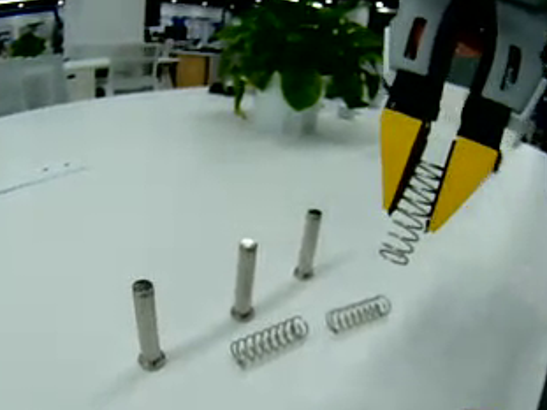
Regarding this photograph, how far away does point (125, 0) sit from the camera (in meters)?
4.467

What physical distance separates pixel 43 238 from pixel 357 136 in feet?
2.246

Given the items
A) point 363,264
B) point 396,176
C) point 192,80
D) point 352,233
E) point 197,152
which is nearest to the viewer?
point 396,176

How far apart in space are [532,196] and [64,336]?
846 mm

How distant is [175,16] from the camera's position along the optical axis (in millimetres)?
5644

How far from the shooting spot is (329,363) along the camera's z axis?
22.5 cm

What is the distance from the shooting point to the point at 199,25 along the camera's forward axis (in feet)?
19.164

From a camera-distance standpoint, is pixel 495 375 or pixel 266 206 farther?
pixel 266 206

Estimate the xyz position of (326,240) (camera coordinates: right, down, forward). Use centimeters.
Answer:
(5.3, 3.5, 37.3)

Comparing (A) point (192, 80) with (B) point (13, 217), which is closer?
(B) point (13, 217)

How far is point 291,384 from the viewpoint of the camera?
0.205 m

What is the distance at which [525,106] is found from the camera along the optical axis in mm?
143

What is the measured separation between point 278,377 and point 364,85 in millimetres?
675

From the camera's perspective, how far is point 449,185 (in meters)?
0.158

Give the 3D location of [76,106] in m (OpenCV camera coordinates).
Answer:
(-0.537, -0.290, 0.913)

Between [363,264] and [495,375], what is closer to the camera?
[495,375]

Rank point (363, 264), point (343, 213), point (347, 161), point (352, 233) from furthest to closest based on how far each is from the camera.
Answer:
point (347, 161) > point (343, 213) > point (352, 233) > point (363, 264)

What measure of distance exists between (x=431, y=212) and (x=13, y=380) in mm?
254

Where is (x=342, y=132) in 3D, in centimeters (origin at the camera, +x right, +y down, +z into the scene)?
(15.7, -16.7, 83.7)

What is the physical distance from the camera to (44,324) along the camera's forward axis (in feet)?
0.709

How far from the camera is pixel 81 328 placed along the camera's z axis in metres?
0.221

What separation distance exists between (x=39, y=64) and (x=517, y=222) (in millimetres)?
1521

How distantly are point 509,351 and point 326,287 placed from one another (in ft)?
0.555
